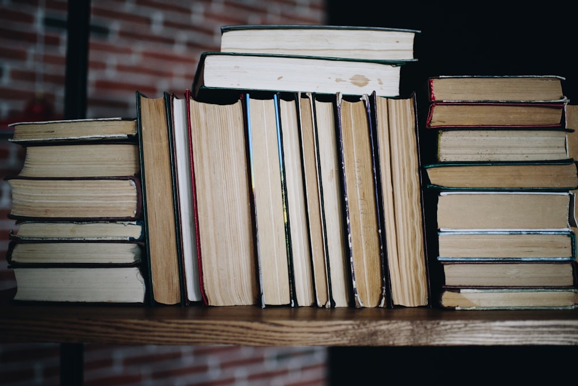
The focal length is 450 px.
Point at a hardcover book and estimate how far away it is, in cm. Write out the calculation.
Location: (295, 74)
Opposite edges: (196, 73), (399, 76)
Apparent size = sqrt((399 - 196)^2 + (76 - 73)^2) = 203 px
Physical size: about 20.2 cm
Distance from the camera = focal length * physical size / apparent size = 450 * 20.2 / 203 = 44.8 cm
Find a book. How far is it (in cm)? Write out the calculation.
Location: (360, 202)
Opposite edges: (352, 100), (371, 306)
Apparent size = sqrt((371 - 352)^2 + (306 - 100)^2) = 207 px
Physical size: about 19.8 cm
Distance from the camera = focal length * physical size / apparent size = 450 * 19.8 / 207 = 43.0 cm
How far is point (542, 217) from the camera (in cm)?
42.6
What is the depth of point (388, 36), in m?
0.463
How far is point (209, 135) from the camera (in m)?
0.437
